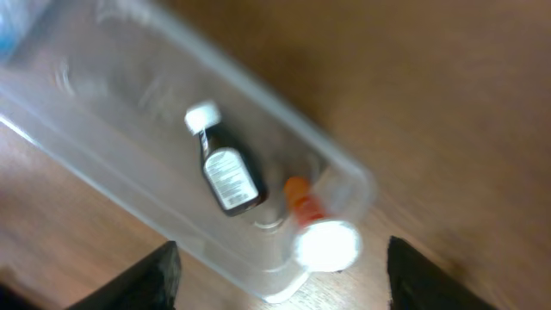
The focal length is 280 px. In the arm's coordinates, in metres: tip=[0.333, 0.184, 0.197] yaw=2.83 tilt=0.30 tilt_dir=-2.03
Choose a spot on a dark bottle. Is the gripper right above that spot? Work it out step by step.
Dark bottle: at (230, 169)
Spot straight below the gripper: (264, 160)
Offset right in the image ≈ -0.033 m
Offset up in the image ≈ -0.002 m
Image right, in the arm's axes = (cos(yaw), sin(yaw)) = (cos(2.83), sin(2.83)) = (-0.952, 0.307)
Image up, in the arm's axes = (-sin(yaw), cos(yaw)) = (-0.307, -0.952)
Move = offset right × image right + offset up × image up = -0.033 × (-0.952, 0.307) + (-0.002) × (-0.307, -0.952) = (0.032, -0.008) m
Target = tip + move = (0.333, 0.184) + (0.032, -0.008) = (0.365, 0.176) m
Distance to move = √(0.032² + (-0.008)²) = 0.033 m
Lined up (within 0.02 m)? 0.033 ≥ 0.02, so no
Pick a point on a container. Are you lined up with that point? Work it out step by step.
Container: at (108, 73)
Spot straight below the gripper: (264, 160)
Offset right in the image ≈ -0.164 m
Offset up in the image ≈ 0.092 m
Image right, in the arm's axes = (cos(yaw), sin(yaw)) = (cos(2.83), sin(2.83)) = (-0.952, 0.307)
Image up, in the arm's axes = (-sin(yaw), cos(yaw)) = (-0.307, -0.952)
Move = offset right × image right + offset up × image up = -0.164 × (-0.952, 0.307) + 0.092 × (-0.307, -0.952) = (0.128, -0.138) m
Target = tip + move = (0.333, 0.184) + (0.128, -0.138) = (0.461, 0.046) m
Distance to move = √(0.128² + (-0.138)²) = 0.188 m
Lined up (within 0.02 m)? 0.188 ≥ 0.02, so no
